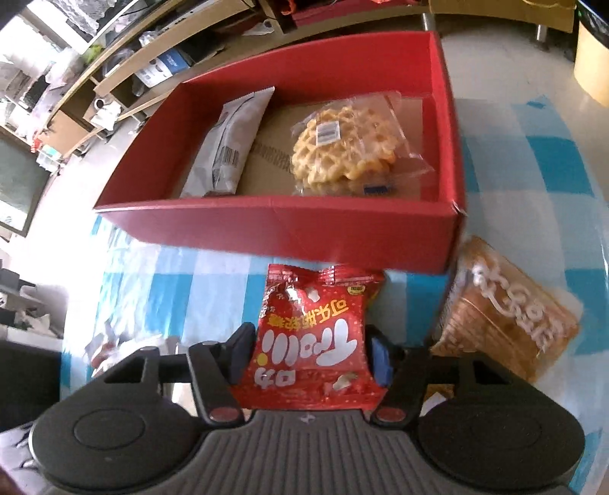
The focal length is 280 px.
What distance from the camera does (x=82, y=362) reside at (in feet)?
0.83

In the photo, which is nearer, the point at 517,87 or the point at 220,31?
the point at 517,87

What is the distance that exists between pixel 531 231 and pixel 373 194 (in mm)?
111

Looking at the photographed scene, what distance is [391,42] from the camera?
172 mm

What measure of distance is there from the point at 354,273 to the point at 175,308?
6.08 inches

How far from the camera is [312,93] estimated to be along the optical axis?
244mm

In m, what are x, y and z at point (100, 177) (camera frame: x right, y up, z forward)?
(-0.944, 0.403, 1.003)

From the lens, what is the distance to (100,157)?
42.94 inches

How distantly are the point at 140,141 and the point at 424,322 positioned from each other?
11.81 inches

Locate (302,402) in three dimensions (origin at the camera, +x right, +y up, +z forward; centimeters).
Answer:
(-0.2, -6.0, 11.5)

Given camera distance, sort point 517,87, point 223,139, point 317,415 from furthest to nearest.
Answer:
point 517,87, point 223,139, point 317,415

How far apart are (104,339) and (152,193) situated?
160 mm

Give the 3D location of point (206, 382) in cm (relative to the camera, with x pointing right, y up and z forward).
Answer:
(-2.7, -3.2, 7.0)

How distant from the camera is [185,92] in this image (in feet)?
0.88

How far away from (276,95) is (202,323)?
23.1cm

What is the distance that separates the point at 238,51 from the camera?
25.33 inches

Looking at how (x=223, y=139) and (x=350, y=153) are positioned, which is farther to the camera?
(x=223, y=139)

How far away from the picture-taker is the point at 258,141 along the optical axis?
0.25 metres

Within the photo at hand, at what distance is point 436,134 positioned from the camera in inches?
7.35

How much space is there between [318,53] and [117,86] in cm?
105.2

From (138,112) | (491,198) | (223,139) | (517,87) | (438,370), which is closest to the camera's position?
(438,370)

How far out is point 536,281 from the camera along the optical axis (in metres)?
0.13

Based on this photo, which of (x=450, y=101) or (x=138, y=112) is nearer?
(x=450, y=101)
